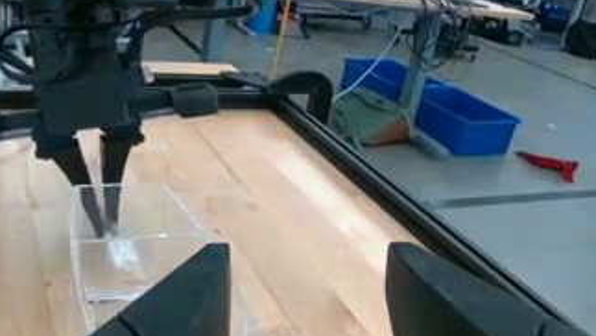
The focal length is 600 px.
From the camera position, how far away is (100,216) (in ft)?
1.419

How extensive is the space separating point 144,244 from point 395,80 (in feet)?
10.030

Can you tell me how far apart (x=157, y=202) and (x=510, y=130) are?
2974 mm

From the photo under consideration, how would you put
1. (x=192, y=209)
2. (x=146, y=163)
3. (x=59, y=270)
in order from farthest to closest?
1. (x=146, y=163)
2. (x=192, y=209)
3. (x=59, y=270)

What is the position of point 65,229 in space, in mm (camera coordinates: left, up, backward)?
(171, -45, -424)

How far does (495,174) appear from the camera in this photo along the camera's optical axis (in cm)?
303.2

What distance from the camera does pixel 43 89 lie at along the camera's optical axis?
343mm

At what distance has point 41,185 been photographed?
47.2 cm

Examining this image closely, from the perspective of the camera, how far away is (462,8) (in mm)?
2802

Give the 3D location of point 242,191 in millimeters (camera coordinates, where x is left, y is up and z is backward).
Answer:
(51, -21, -538)

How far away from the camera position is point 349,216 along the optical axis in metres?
0.531

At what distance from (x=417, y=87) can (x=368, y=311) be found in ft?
9.243

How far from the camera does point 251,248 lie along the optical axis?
455 mm

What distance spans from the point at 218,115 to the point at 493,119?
2705 mm

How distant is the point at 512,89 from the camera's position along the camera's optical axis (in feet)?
14.632

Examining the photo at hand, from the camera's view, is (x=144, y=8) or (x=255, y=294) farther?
(x=255, y=294)

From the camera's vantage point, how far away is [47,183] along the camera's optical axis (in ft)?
1.566

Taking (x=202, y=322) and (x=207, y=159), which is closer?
(x=202, y=322)

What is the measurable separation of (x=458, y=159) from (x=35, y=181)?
2841mm

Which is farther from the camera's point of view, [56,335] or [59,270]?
[59,270]

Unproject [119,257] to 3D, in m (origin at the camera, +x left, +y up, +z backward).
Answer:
(0.125, -0.062, -0.407)

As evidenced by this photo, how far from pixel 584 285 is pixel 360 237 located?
79.08 inches

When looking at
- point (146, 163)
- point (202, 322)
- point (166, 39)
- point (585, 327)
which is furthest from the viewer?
point (166, 39)
